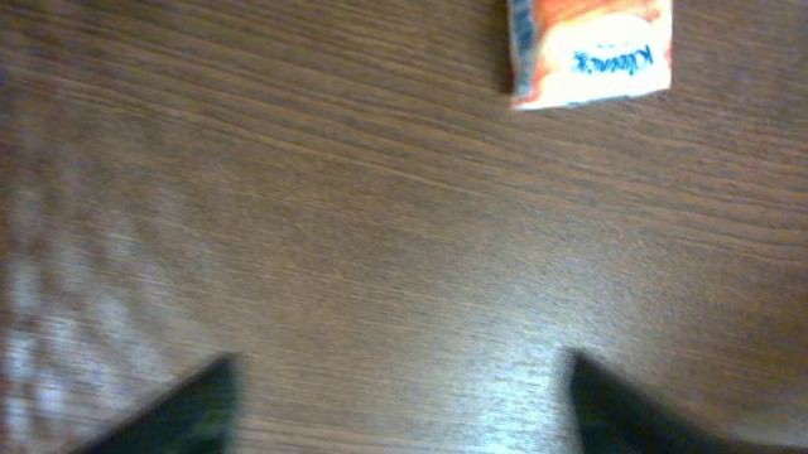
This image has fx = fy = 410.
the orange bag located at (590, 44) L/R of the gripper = Right.
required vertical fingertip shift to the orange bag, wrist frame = Up by 0.067 m.
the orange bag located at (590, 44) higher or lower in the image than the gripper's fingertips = Higher.
